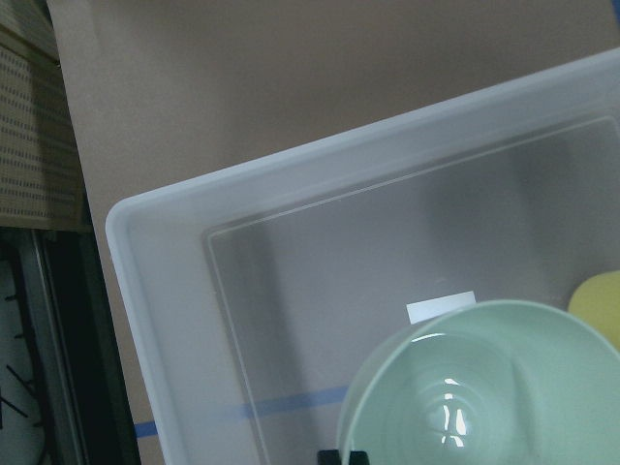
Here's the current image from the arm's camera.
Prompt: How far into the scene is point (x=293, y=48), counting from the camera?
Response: 319 mm.

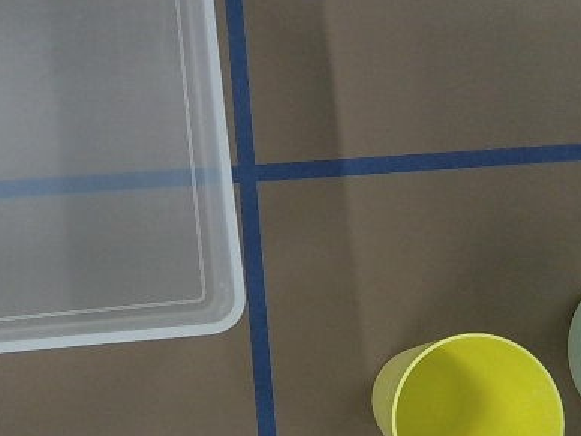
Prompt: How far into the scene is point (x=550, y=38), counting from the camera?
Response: 429 mm.

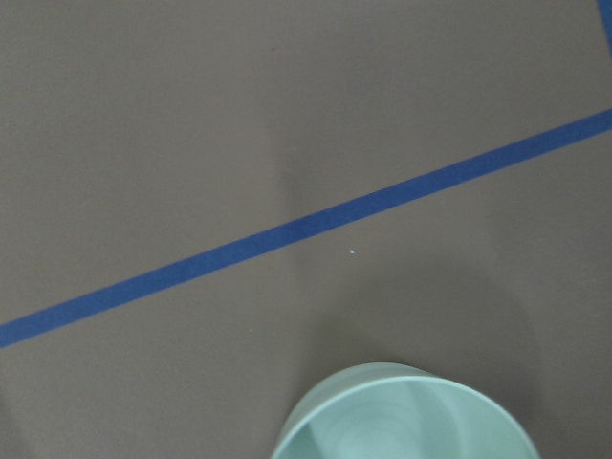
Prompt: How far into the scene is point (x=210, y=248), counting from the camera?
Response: 209 mm.

